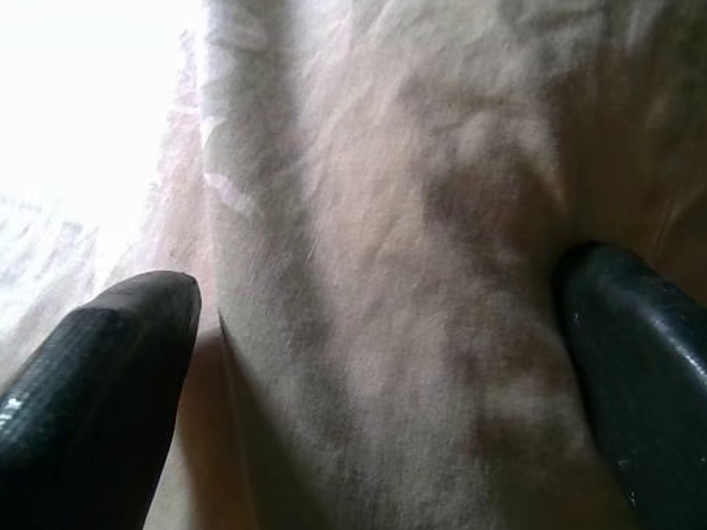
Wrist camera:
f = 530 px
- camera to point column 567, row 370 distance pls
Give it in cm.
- 8.6 centimeters
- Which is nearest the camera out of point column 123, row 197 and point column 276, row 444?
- Point column 276, row 444
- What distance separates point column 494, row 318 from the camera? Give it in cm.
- 8.7 centimeters
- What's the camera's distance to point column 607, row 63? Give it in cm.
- 9.9 centimeters
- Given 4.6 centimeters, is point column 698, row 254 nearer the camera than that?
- No
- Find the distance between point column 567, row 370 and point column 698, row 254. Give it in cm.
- 3.9 centimeters
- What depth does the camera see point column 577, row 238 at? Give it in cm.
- 9.5 centimeters
